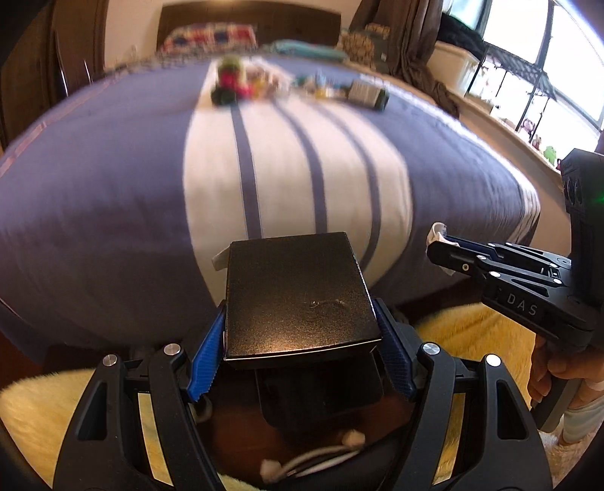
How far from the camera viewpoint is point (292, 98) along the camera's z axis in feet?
0.890

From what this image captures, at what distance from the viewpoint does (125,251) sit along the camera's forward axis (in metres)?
0.133

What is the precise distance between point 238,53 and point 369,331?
4.862 feet

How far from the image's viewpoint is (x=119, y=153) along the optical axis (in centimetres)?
13.9

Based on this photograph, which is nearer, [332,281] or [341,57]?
[332,281]

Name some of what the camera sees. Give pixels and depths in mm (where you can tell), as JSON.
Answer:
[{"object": "black box", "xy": [298, 295], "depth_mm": 105}, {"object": "bin", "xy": [321, 393]}, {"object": "bed", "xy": [113, 188], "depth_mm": 124}]

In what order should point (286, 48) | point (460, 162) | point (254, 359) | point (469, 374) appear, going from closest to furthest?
point (469, 374), point (254, 359), point (460, 162), point (286, 48)

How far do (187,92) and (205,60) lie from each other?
0.797 m

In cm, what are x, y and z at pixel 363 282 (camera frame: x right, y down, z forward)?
(3.0, 1.9, 11.1)

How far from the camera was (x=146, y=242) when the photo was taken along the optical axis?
13.8cm

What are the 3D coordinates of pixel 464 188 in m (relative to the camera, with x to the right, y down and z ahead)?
(0.201, -0.068, 0.232)

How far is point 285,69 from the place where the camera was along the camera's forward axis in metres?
0.496

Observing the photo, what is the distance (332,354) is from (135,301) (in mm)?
171

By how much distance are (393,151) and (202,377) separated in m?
0.231

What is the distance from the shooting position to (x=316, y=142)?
0.593ft

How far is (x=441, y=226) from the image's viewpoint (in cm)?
17.4

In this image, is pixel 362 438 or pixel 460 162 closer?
pixel 460 162

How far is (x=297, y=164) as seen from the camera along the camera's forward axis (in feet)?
0.544
